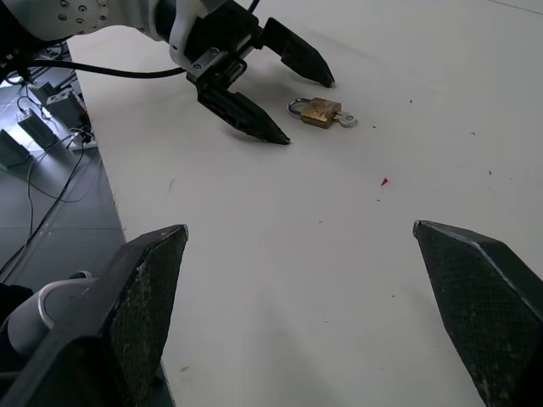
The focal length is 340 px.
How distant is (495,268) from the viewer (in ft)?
0.22

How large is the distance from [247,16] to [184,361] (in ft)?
0.80

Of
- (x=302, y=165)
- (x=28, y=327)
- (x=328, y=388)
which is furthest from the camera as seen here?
(x=28, y=327)

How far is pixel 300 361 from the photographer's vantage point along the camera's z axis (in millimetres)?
150

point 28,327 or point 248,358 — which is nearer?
point 248,358

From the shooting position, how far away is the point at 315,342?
0.15 metres

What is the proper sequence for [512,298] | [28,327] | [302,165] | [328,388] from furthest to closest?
1. [28,327]
2. [302,165]
3. [328,388]
4. [512,298]

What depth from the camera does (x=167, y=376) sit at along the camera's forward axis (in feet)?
0.51

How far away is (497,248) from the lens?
72 millimetres

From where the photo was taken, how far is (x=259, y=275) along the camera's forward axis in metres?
0.18

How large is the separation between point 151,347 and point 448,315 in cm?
7.1

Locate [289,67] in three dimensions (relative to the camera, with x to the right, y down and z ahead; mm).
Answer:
(20, -120, 295)

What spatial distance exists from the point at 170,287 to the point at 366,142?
185mm

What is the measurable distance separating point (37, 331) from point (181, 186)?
0.24m

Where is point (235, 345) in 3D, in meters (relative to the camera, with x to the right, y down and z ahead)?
(-0.015, 0.068, 0.161)

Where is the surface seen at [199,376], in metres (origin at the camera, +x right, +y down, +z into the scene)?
(-0.031, 0.080, 0.155)

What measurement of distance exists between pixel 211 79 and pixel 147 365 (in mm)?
217

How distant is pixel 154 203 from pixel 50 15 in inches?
6.45

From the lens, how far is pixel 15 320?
354mm

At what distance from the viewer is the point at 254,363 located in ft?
0.50

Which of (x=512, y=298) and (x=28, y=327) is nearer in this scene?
(x=512, y=298)

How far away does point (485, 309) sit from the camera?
0.07 meters

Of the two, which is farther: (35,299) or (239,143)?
(35,299)
